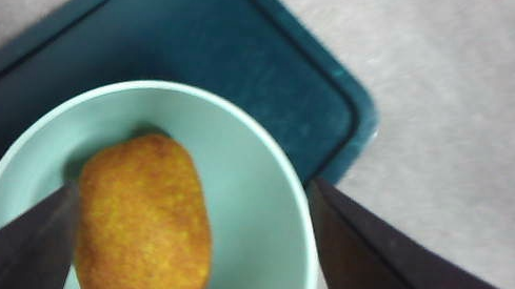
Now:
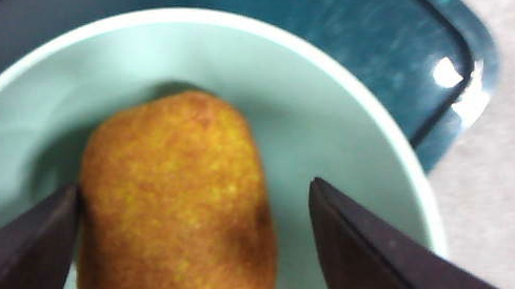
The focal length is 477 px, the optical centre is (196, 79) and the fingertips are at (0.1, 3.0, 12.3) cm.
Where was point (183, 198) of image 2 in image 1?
[149, 204]
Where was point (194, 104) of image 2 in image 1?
[154, 143]
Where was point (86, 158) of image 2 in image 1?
[83, 181]
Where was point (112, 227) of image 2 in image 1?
[102, 225]
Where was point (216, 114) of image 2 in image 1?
[169, 149]
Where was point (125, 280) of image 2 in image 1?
[112, 259]
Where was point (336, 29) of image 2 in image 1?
[262, 91]
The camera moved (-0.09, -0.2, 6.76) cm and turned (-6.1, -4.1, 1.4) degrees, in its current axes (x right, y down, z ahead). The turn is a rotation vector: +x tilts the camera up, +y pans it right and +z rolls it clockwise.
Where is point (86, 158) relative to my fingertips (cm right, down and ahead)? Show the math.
Match in image 1: (83, 181)
Lens distortion: small
With the camera's turn undone = (83, 181) rotated by (6.1, 4.1, -1.4) degrees = (122, 130)
Parallax in x = 122 - 86 = 36 px
Pixels from centre = 122 - 196 = -74 px
Depth = (focal length * move right - pixels from centre * move ahead) / parallax = (477 * (-0.09) - (-74) * 6.76) / 36 = (-42.93 - (-500.24)) / 36 = 457.31 / 36 = 12.7 cm
Right of the camera = (x - centre x) * depth / focal length = (86 - 196) * 12.7 / 477 = -2.9 cm
Down from the camera = (y - centre y) * depth / focal length = (158 - 79) * 12.7 / 477 = 2.1 cm
Offset = (right, down, depth) - fingertips = (-2.9, 2.1, 12.7) - (0.1, 3.0, 12.3) = (-3.0, -0.9, 0.4) cm
Between the fingers? maybe
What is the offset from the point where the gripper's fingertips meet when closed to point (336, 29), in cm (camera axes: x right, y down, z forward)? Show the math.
Match in image 1: (262, 91)
Lens distortion: small
With the camera's turn undone = (262, 91) rotated by (6.1, 4.1, -1.4) degrees = (297, 38)
Parallax in x = 297 - 336 = -39 px
Pixels from centre = 297 - 196 = 101 px
Depth = (focal length * move right - pixels from centre * move ahead) / parallax = (477 * (-0.09) - 101 * 6.76) / (-39) = (-42.93 - 682.76) / (-39) = -725.69 / (-39) = 18.6 cm
Right of the camera = (x - centre x) * depth / focal length = (336 - 196) * 18.6 / 477 = 5.5 cm
Down from the camera = (y - centre y) * depth / focal length = (29 - 79) * 18.6 / 477 = -1.9 cm
Offset = (right, down, depth) - fingertips = (5.5, -1.9, 18.6) - (0.1, 3.0, 12.3) = (5.4, -4.9, 6.3) cm
Between the fingers? no
